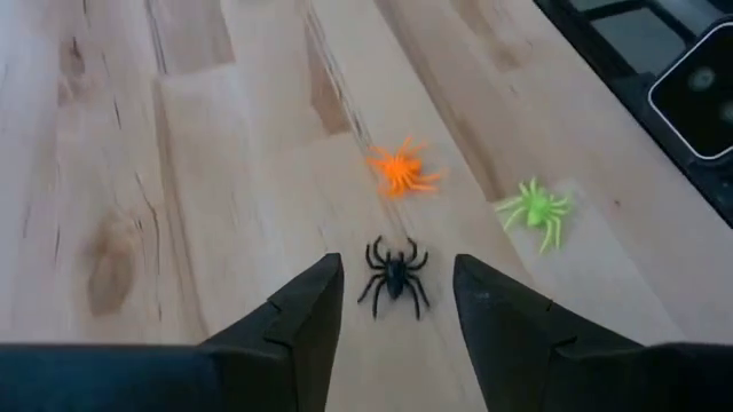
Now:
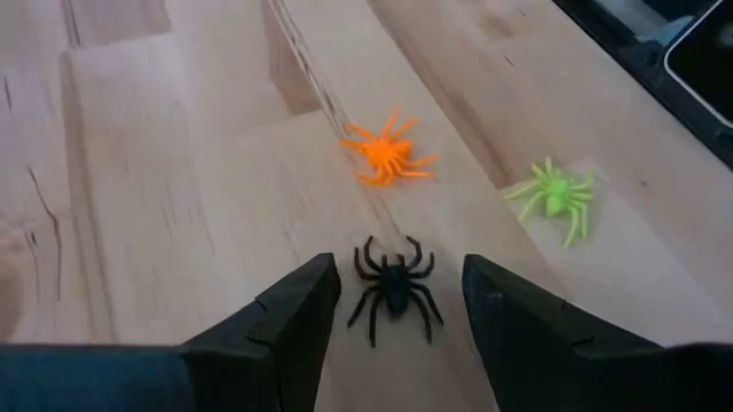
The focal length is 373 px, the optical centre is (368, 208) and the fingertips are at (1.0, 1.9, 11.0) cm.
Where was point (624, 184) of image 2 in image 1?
[600, 202]
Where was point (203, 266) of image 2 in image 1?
[259, 254]
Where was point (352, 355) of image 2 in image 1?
[360, 325]
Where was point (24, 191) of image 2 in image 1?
[132, 188]
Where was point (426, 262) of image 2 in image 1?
[421, 259]
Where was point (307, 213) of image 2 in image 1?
[336, 216]
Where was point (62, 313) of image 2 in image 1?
[161, 284]
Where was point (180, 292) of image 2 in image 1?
[243, 273]
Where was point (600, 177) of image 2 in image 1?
[578, 196]
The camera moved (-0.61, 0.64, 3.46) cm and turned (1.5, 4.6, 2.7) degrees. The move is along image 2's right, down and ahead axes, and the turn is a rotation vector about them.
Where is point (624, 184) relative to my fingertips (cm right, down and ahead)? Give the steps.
Match in image 1: (600, 202)
Lens distortion: small
Without the rotation = (600, 202) rotated by (-1.5, -4.6, -2.7) degrees = (560, 202)
Shift in x = 560 - 624 = -64 px
Pixels from centre = 560 - 368 = 192 px
Depth = (focal length × move right - pixels from centre × move ahead) / shift = (373 × (-0.61) - 192 × 3.46) / (-64) = (-227.53 - 664.32) / (-64) = -891.85 / (-64) = 13.9 cm
Right of the camera ≈ 9.7 cm
Down from the camera ≈ -0.9 cm
From the fingertips = (right, down, depth) - fingertips = (9.7, -0.9, 13.9) - (1.0, 1.9, 11.0) = (8.7, -2.8, 2.9) cm
Between the fingers? no
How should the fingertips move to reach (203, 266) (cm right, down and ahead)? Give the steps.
Match in image 1: (259, 254)
Lens distortion: small
Without the rotation = (259, 254) rotated by (-1.5, -4.6, -2.7) degrees = (228, 271)
Shift in x = 228 - 203 = 25 px
Pixels from centre = 228 - 368 = -140 px
Depth = (focal length × move right - pixels from centre × move ahead) / shift = (373 × (-0.61) - (-140) × 3.46) / 25 = (-227.53 - (-484.4)) / 25 = 256.87 / 25 = 10.3 cm
Right of the camera = (x - centre x) × depth / focal length = (203 - 368) × 10.3 / 373 = -4.6 cm
Down from the camera = (y - centre y) × depth / focal length = (266 - 208) × 10.3 / 373 = 1.6 cm
From the fingertips = (right, down, depth) - fingertips = (-4.6, 1.6, 10.3) - (1.0, 1.9, 11.0) = (-5.6, -0.3, -0.7) cm
Between the fingers? no
